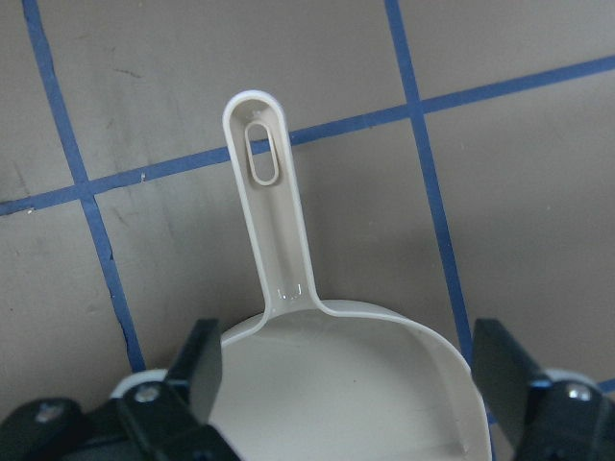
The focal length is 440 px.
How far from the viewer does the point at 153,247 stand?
0.313 metres

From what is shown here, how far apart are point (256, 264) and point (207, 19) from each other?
0.174m

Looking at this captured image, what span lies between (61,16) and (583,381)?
355mm

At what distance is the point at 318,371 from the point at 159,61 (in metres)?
0.244

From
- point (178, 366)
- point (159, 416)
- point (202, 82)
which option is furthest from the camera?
point (202, 82)

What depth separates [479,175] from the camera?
32.1 cm

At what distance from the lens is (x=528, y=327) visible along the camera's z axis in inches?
12.88

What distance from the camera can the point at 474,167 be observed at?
32.1 cm

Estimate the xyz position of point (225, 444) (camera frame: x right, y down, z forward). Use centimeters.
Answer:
(-1.7, 4.1, 8.5)

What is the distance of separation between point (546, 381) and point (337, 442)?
25.1 cm

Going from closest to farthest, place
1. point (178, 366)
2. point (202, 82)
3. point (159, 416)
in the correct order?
1. point (159, 416)
2. point (178, 366)
3. point (202, 82)

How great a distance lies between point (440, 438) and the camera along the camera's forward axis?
1.070ft

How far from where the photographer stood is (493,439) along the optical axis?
0.334m

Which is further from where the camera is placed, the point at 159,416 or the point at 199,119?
the point at 199,119

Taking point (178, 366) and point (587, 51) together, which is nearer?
point (178, 366)

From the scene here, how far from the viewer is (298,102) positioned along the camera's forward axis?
1.026 feet

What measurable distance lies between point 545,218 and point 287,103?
20.4cm

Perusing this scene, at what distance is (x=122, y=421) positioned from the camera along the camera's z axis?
96 millimetres

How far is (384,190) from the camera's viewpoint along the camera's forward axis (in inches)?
12.55

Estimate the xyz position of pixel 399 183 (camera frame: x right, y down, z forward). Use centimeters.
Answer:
(6.3, -3.2, 31.9)

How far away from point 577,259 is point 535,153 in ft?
0.277

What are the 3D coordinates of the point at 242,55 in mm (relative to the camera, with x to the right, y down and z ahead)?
(-48, -121, 309)

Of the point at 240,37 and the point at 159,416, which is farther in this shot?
the point at 240,37
